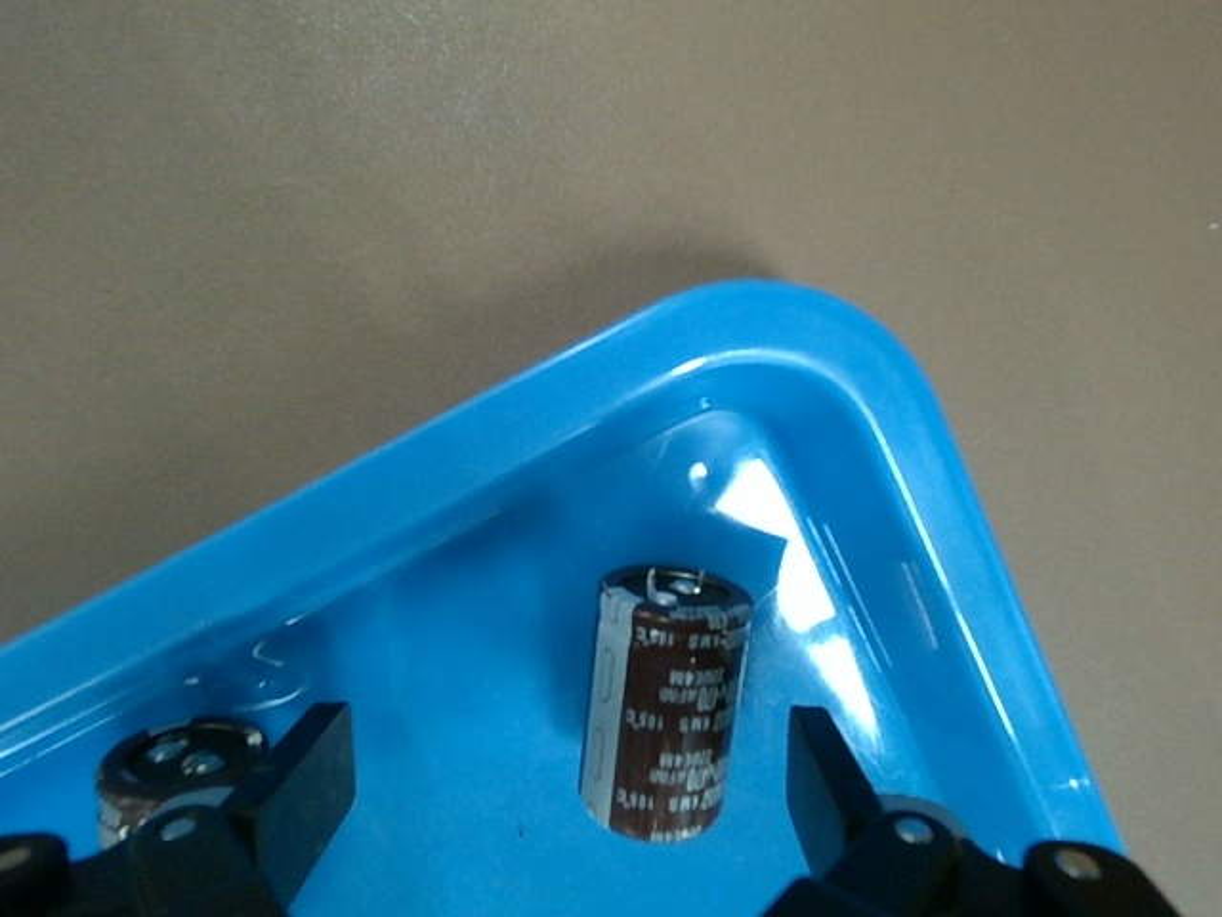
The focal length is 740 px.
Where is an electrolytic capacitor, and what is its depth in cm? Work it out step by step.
Location: (673, 625)
Opposite edges: (646, 840), (680, 569)
Apparent size = sqrt((680 - 646)^2 + (840 - 569)^2) = 273 px
Physical size: about 5.2 cm
Depth = focal length * physical size / apparent size = 740 * 5.2 / 273 = 14.1 cm
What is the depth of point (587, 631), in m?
0.162
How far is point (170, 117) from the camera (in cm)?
14.0
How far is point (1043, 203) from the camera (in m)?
0.153
